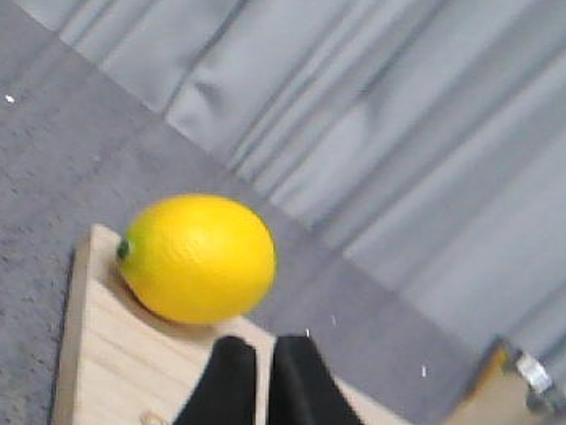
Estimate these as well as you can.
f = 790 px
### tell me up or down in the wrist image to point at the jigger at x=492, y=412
Should be down.

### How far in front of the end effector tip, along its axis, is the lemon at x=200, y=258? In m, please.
Around 0.239m to go.

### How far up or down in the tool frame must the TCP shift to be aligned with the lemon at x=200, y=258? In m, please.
Go 0.100m down.

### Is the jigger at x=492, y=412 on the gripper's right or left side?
Right, judging by the image.

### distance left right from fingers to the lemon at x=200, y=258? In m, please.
0.028m left, more or less.

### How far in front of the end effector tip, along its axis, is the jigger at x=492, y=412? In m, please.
About 0.190m.

